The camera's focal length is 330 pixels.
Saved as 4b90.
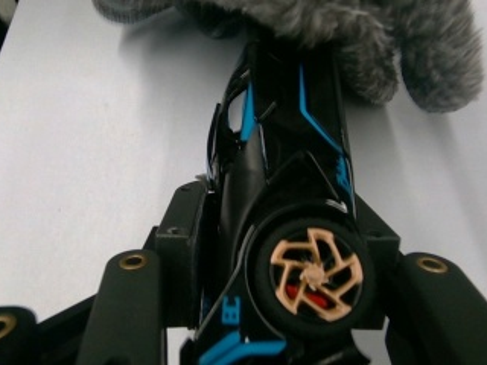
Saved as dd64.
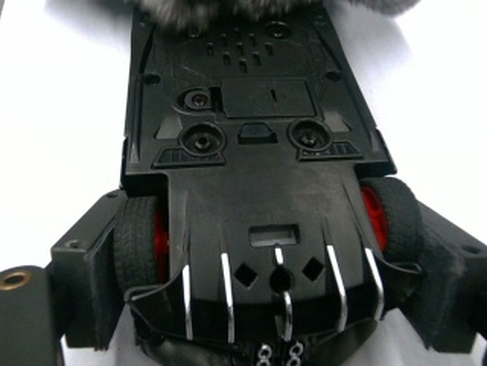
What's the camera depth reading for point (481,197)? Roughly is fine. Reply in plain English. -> Close to 120mm.
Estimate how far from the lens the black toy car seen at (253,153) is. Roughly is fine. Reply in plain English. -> Around 75mm.
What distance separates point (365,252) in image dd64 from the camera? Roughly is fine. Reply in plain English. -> Approximately 64mm.
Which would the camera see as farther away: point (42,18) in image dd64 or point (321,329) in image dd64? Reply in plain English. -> It's point (42,18) in image dd64.
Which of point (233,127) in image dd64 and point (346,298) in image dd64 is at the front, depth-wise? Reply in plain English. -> Point (346,298) in image dd64.
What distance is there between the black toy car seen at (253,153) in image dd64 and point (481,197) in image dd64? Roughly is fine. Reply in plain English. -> About 93mm.
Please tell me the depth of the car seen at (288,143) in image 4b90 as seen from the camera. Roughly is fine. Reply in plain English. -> The car seen at (288,143) in image 4b90 sits about 81mm away.
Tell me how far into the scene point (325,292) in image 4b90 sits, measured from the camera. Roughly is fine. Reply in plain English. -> I'd estimate 57mm.
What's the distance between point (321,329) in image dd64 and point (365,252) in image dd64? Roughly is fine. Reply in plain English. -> About 17mm, straight-line.
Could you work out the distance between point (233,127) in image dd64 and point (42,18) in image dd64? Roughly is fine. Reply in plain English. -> Best guess: 141mm.
